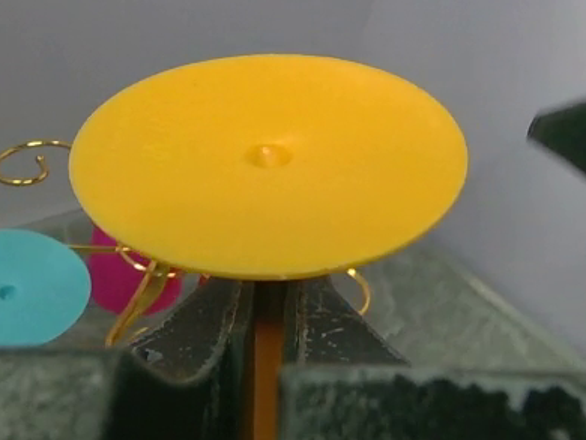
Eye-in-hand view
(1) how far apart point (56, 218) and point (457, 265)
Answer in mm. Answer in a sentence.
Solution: It comes to 616 mm.
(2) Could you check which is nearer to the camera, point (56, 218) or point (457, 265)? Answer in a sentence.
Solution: Point (56, 218) is closest.
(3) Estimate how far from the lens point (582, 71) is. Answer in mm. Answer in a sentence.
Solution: It's roughly 771 mm from the lens.
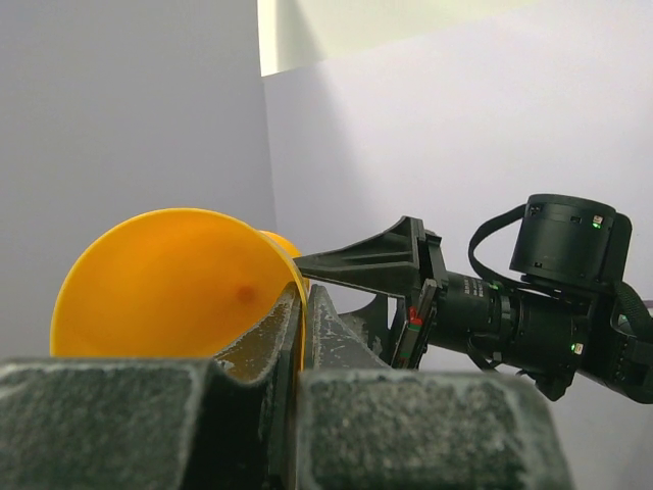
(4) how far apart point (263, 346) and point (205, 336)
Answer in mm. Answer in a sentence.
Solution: It comes to 113 mm.
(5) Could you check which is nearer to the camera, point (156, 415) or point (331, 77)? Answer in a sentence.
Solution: Point (156, 415) is closest.
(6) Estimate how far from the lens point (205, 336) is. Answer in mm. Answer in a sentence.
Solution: It's roughly 187 mm from the lens.
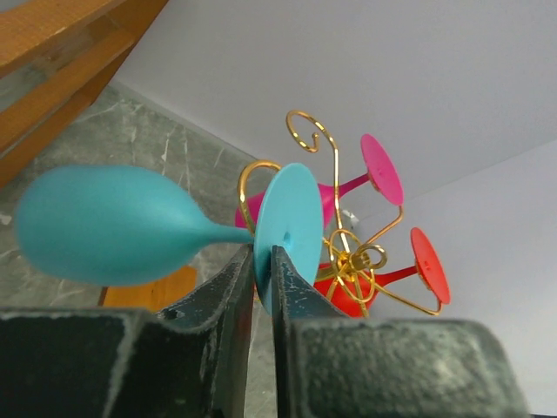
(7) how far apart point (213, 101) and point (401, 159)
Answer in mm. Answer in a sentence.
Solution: It comes to 454 mm.
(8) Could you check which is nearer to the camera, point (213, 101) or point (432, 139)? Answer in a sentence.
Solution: Point (213, 101) is closest.
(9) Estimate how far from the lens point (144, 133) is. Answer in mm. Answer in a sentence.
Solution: It's roughly 568 mm from the lens.
